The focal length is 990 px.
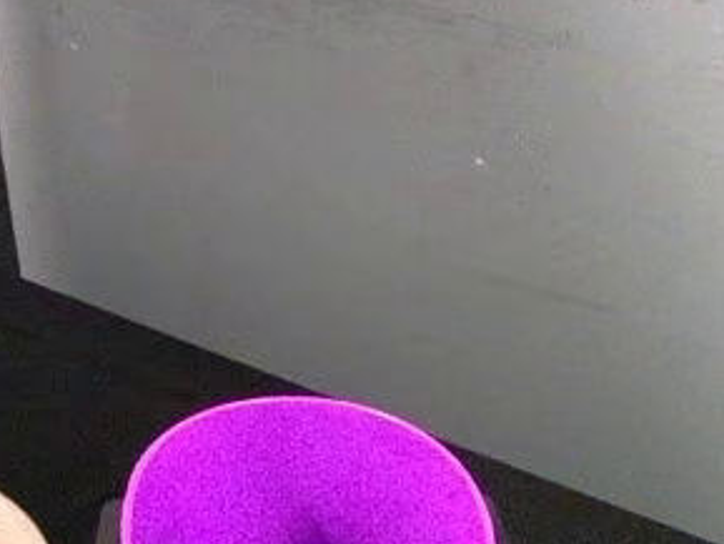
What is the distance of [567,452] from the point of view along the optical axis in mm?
799

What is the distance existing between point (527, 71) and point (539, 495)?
0.355m

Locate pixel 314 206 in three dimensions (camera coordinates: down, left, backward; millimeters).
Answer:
(-56, 41, -828)

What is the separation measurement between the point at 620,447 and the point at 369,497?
64.6cm

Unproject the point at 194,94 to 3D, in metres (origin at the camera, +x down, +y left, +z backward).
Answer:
(-0.156, 0.147, -0.847)

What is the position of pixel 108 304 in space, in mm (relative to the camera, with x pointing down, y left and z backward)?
(33, 259, -992)

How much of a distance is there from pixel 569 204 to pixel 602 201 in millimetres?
23

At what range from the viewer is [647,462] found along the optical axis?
772 mm

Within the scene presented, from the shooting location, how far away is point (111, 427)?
0.465 metres

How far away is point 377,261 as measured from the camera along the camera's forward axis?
81.9 centimetres

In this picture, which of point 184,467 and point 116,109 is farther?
point 116,109

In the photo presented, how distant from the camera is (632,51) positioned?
26.40 inches

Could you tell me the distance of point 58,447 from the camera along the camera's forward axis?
0.448m

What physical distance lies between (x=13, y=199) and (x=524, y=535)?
2.465 feet

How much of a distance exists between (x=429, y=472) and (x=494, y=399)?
2.178 ft

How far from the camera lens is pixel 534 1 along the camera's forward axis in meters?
0.688

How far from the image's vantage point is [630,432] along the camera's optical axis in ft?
2.525

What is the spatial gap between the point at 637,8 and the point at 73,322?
412 millimetres

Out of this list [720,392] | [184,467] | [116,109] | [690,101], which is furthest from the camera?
[116,109]

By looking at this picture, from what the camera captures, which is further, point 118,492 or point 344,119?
point 344,119

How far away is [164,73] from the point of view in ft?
2.811

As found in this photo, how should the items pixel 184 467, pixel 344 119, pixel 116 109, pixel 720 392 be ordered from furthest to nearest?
pixel 116 109, pixel 344 119, pixel 720 392, pixel 184 467

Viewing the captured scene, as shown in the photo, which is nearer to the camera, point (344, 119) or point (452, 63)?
point (452, 63)
